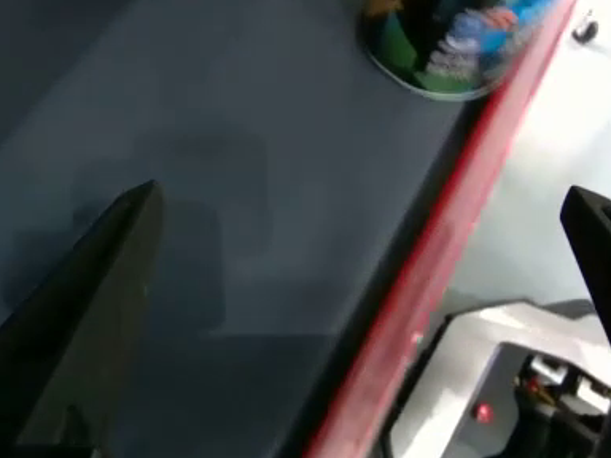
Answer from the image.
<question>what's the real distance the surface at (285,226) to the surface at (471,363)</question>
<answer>I get 808 mm.</answer>
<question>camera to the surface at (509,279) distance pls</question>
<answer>Roughly 1181 mm.</answer>
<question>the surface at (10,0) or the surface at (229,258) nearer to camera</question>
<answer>The surface at (229,258) sits closer.</answer>
